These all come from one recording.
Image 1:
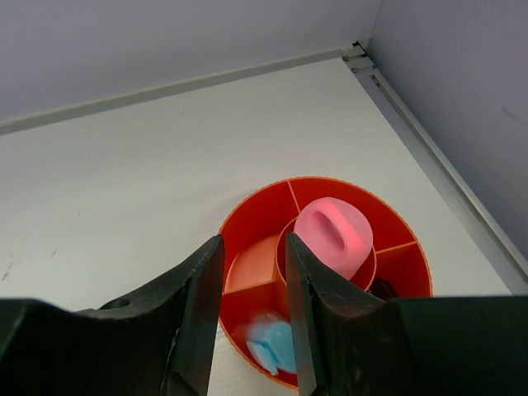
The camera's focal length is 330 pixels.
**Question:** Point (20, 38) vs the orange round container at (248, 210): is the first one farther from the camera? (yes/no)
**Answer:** Yes.

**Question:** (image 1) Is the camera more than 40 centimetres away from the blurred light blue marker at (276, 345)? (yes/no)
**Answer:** No.

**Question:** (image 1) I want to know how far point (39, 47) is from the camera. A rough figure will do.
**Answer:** 37 centimetres.

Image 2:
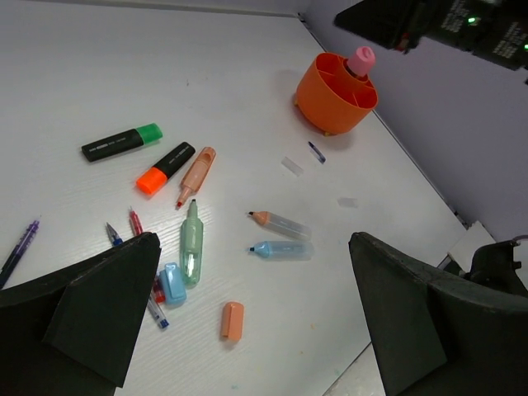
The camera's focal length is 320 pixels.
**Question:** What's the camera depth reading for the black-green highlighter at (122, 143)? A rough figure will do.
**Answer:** 42 centimetres.

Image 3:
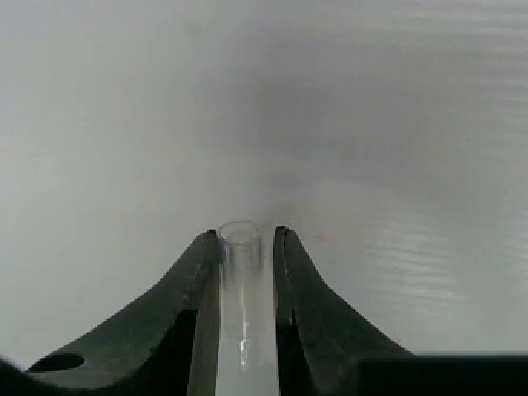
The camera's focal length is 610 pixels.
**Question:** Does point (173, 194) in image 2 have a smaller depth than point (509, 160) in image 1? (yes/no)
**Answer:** No.

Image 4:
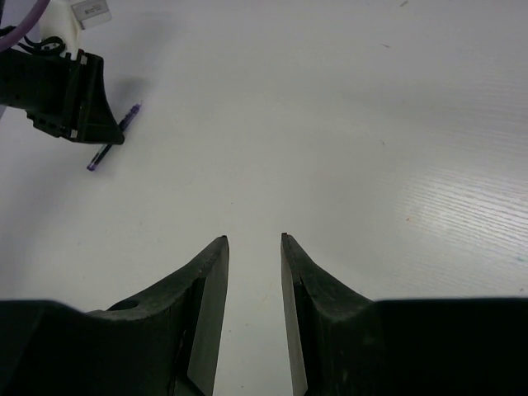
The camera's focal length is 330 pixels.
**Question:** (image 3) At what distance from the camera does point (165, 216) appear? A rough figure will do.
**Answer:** 20 centimetres.

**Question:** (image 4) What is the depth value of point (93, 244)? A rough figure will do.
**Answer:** 42 centimetres.

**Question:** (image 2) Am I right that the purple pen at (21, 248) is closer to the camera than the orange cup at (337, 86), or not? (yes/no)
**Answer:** Yes.

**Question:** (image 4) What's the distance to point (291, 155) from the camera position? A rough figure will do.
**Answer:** 34 centimetres.

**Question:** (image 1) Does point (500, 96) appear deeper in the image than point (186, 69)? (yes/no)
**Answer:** No.

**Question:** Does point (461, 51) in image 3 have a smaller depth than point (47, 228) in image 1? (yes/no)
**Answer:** Yes.

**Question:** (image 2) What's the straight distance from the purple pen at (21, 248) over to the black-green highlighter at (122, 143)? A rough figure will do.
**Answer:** 17 centimetres.

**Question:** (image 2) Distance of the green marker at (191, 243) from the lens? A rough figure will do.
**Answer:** 39 centimetres.

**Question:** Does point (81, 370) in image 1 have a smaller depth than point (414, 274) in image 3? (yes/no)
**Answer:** Yes.

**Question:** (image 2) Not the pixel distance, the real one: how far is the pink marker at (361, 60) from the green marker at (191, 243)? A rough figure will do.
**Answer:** 43 centimetres.

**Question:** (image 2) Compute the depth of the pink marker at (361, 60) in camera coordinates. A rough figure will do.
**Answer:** 57 centimetres.

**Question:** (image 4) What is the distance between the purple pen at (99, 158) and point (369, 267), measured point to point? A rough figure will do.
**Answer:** 38 centimetres.

